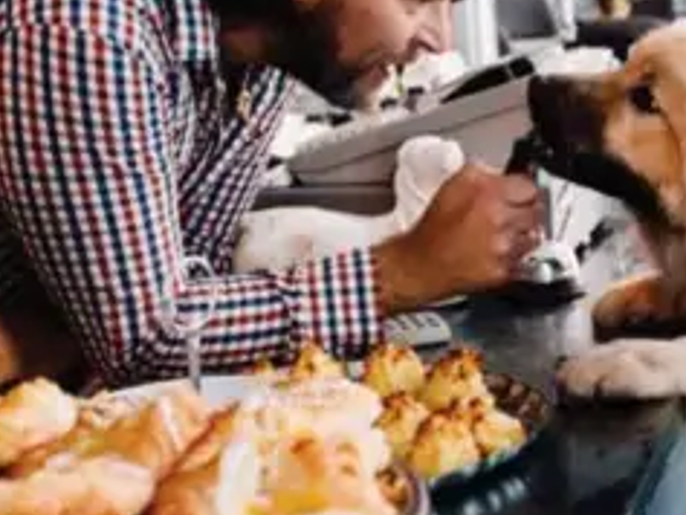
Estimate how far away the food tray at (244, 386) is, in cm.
143.2
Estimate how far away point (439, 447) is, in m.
1.30
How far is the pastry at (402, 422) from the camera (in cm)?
131.1
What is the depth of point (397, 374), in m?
1.44
